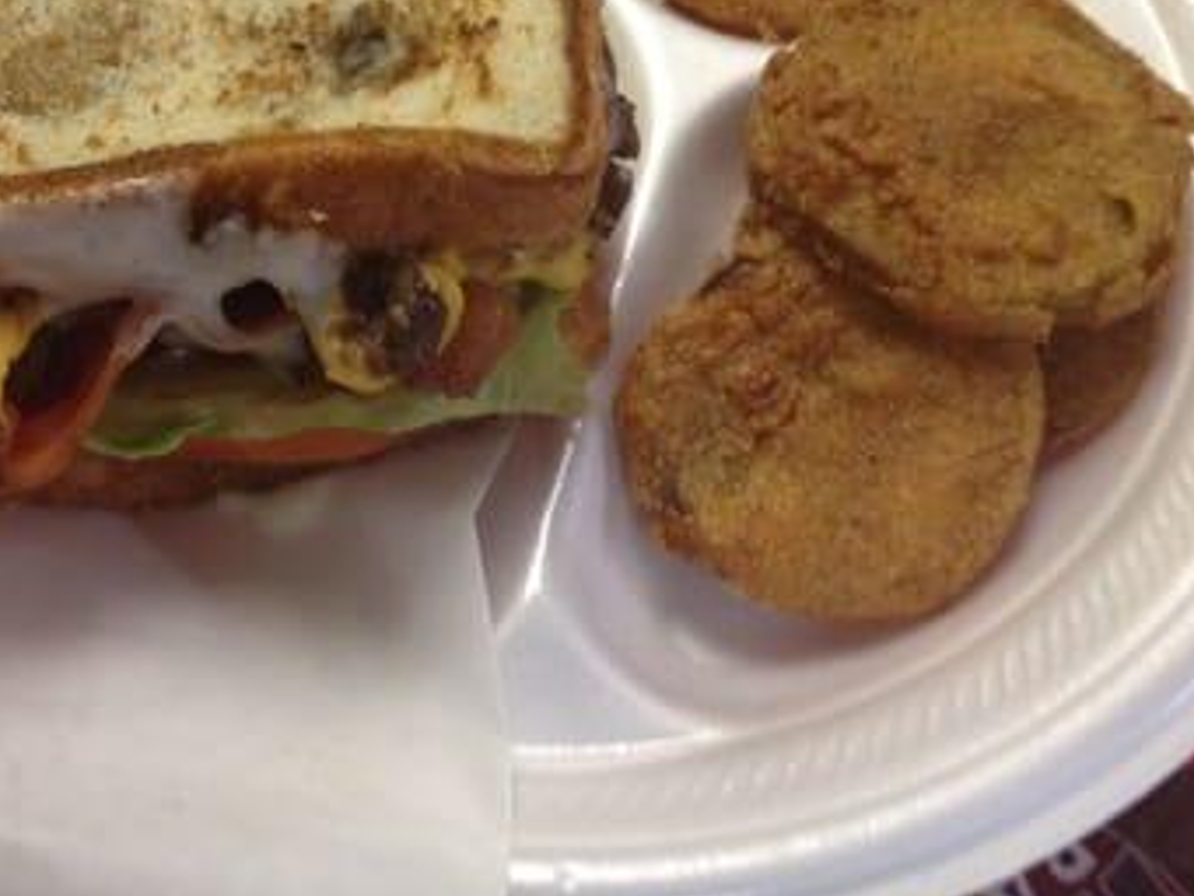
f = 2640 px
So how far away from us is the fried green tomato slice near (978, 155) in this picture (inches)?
15.3 in
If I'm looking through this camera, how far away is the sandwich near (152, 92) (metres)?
0.358 m
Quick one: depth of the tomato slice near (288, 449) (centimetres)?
37.6 cm
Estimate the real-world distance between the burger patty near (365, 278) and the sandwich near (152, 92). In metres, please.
0.038 m
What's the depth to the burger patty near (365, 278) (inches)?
14.1 in
